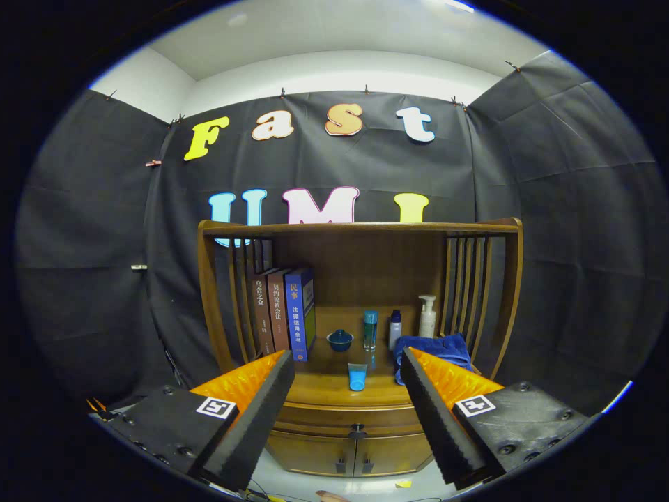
[request] I want to know how far the surface at (435, 230) is from the camera. I need it in centimetres. Just the number.
[reply] 33.0
[request] Range to the surface at (410, 401)? I need it in centimetres. Just the number.
[reply] 33.1
[request] Point to a desk, then give the depth in centimetres.
[reply] (322, 388), 41.1 centimeters
